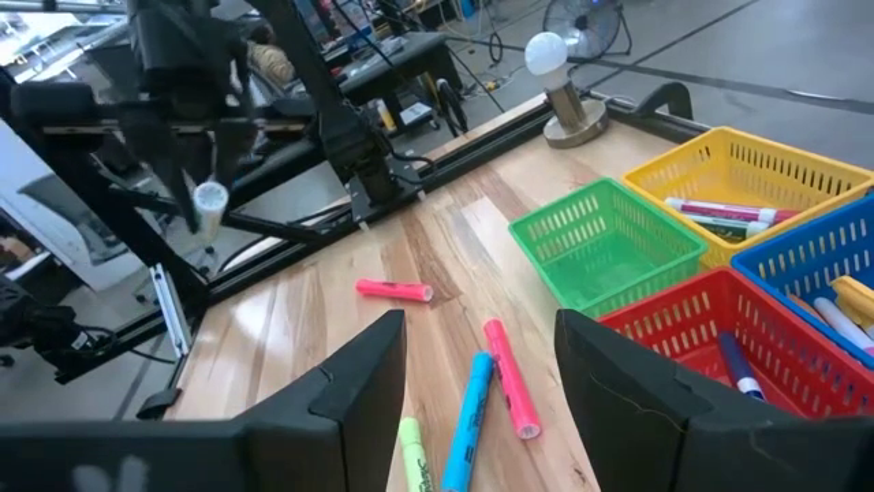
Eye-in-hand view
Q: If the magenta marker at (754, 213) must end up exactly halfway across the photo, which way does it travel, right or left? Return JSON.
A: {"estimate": "left"}
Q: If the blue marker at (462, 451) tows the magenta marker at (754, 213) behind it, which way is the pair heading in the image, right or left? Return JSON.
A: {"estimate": "left"}
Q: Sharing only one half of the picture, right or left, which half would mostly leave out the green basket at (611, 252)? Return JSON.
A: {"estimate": "left"}
